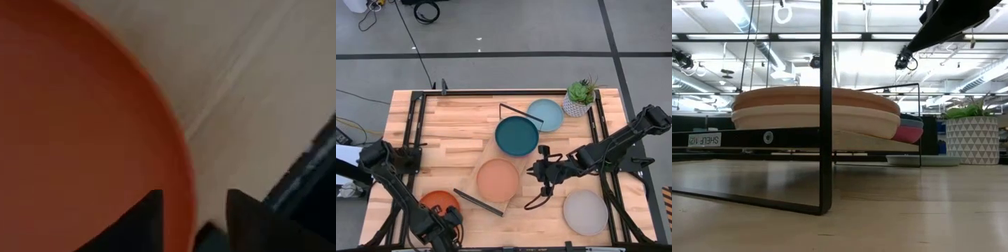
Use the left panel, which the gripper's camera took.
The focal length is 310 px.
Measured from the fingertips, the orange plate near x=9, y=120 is 0.092 m away.
